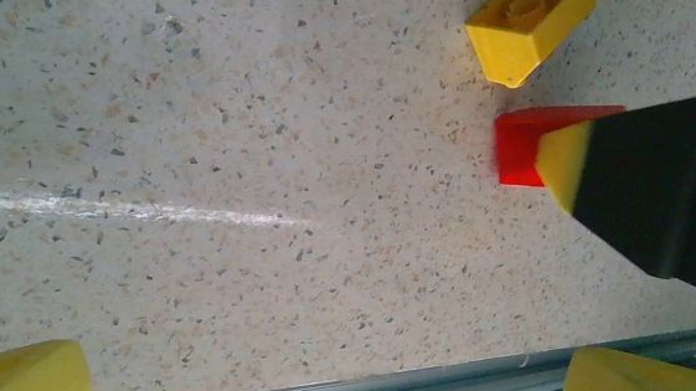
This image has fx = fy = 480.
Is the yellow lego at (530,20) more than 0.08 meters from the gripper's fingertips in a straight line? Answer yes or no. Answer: yes
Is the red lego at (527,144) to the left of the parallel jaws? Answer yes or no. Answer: no
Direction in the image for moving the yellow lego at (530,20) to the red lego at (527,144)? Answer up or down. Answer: down
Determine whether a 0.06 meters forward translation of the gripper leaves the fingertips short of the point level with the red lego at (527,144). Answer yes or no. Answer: yes
